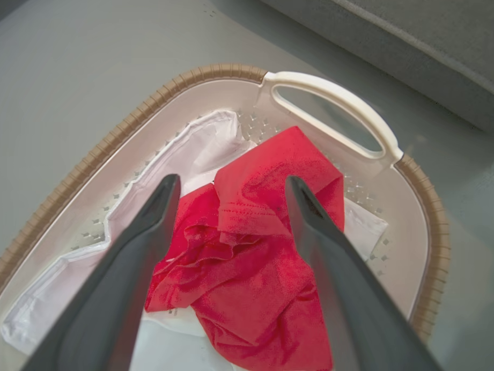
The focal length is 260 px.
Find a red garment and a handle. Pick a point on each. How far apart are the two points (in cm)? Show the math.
Red garment: at (233, 272), depth ≈ 21.4 cm
Handle: at (302, 81), depth ≈ 18.7 cm
Gap across the image ≈ 15.7 cm
Depth gap = 21.4 - 18.7 = 2.7 cm
Distance = √(gap across the image² + depth gap²) = √(15.7² + 2.7²) = 15.9 cm
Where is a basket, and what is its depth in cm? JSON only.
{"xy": [388, 184], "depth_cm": 20.3}
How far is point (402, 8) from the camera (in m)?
0.247
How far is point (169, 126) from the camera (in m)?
0.225
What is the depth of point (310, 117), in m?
0.214
